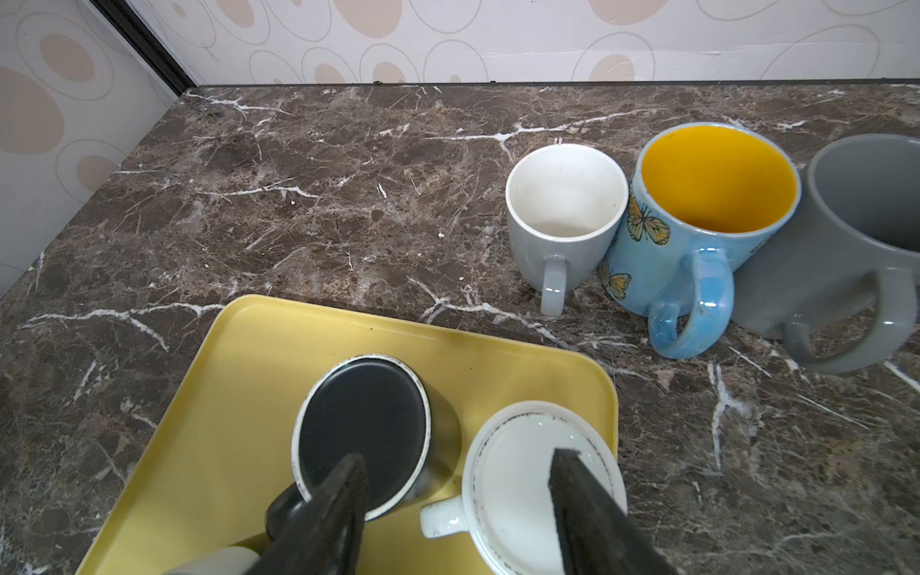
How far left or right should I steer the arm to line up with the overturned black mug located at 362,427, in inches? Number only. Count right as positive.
-2.0
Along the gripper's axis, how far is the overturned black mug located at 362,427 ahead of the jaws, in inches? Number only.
2.5
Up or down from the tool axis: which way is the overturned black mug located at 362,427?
down
